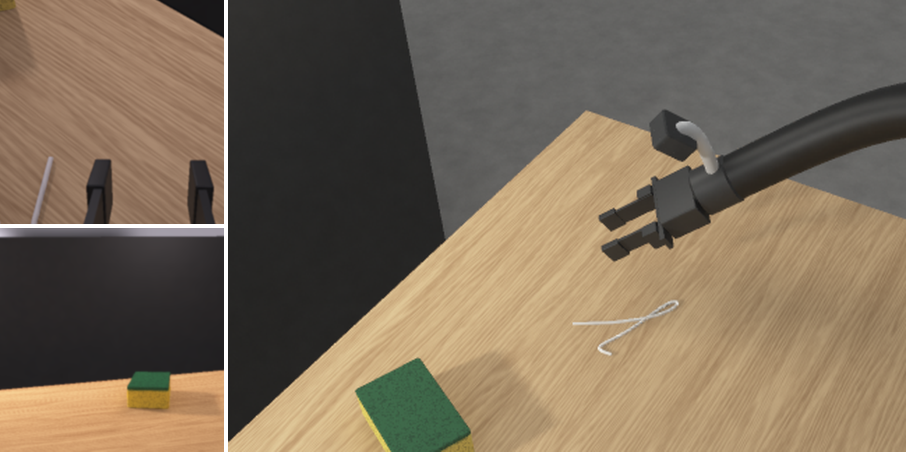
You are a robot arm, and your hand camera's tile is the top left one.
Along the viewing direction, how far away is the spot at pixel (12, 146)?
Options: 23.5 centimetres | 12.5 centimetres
23.5 centimetres
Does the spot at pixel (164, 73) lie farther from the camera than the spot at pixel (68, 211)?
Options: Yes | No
Yes
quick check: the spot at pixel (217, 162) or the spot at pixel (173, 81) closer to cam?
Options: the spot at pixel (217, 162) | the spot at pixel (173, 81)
the spot at pixel (217, 162)
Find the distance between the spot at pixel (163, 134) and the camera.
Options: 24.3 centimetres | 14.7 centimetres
24.3 centimetres
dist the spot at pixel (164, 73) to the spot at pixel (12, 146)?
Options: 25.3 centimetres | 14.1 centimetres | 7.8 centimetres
14.1 centimetres
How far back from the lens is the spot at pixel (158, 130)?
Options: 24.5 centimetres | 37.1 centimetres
24.5 centimetres
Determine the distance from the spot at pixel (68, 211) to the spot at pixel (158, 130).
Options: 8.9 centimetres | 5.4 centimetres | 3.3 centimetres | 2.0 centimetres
8.9 centimetres
